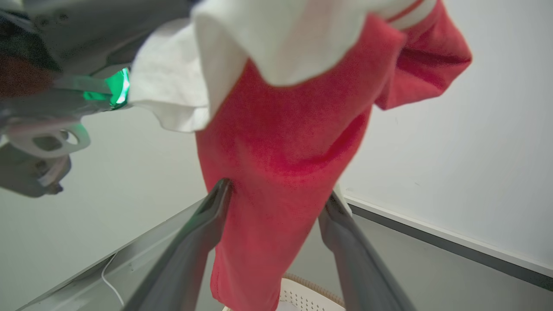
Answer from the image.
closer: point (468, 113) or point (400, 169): point (468, 113)
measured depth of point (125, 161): 23.0 inches
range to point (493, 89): 16.2 inches
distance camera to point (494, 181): 18.8 inches
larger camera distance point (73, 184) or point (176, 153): point (176, 153)
